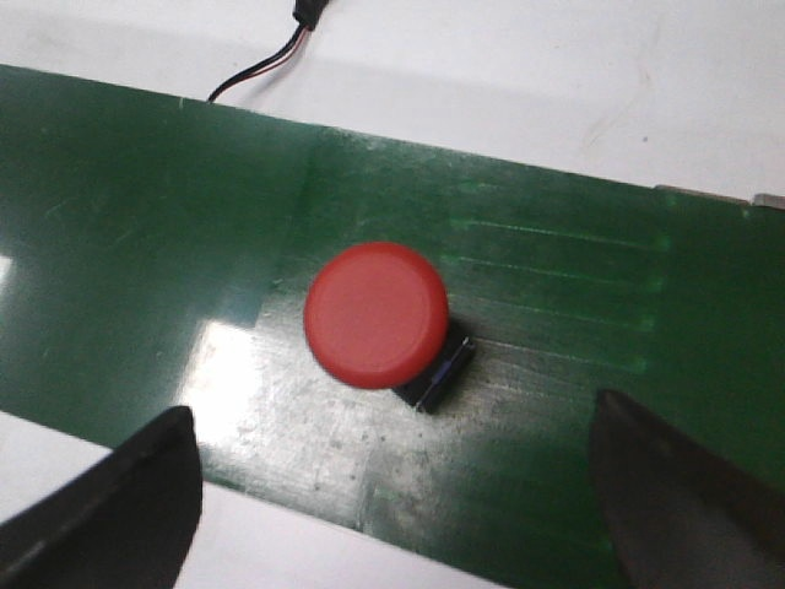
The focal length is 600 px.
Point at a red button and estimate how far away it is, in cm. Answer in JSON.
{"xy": [377, 313], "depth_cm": 14.7}
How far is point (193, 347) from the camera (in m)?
0.235
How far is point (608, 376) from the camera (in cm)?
20.9
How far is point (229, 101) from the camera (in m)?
0.345
